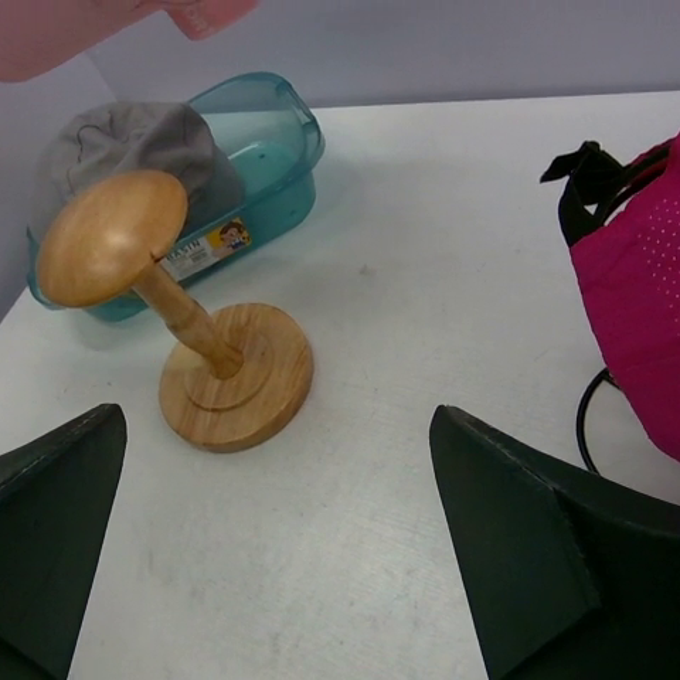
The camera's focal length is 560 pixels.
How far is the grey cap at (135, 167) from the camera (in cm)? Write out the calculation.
Physical size ~ 20.2 cm
Endpoints: (35, 173), (229, 162)
Apparent size = sqrt((229 - 35)**2 + (173 - 162)**2) = 194 px
Depth = focal length * physical size / apparent size = 560 * 20.2 / 194 = 58.3 cm
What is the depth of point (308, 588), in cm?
41.4
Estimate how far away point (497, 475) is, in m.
0.101
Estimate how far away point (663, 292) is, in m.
0.220
